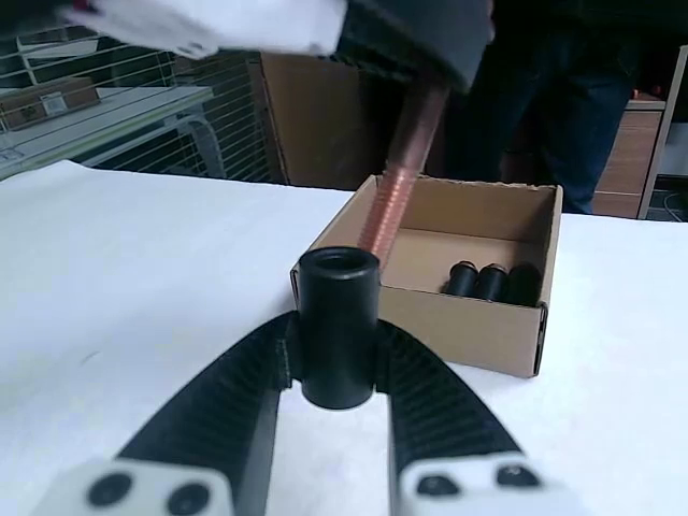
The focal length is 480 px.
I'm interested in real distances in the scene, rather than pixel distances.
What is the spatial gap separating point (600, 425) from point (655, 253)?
181 millimetres

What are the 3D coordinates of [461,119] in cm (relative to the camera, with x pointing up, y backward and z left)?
(27.5, -96.3, -21.4)

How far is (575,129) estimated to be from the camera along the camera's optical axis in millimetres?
909

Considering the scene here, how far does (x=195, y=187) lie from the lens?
0.560 meters

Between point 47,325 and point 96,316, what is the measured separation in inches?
1.35

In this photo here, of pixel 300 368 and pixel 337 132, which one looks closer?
pixel 300 368

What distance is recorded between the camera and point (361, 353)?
0.409 feet

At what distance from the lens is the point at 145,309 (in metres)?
0.365

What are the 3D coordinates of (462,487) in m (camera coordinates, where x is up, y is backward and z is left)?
(-0.035, -0.075, -0.017)

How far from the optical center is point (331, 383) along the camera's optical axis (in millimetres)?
126

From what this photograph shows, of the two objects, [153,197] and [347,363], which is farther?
[153,197]

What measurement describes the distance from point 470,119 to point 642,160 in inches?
14.82

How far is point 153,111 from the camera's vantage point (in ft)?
3.157

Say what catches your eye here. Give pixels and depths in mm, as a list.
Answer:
- black cylindrical sleeve (339, 328): 119 mm

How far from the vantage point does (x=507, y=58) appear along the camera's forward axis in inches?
33.37

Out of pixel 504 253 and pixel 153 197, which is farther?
pixel 153 197

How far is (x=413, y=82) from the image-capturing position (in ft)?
0.433

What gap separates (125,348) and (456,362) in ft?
0.719
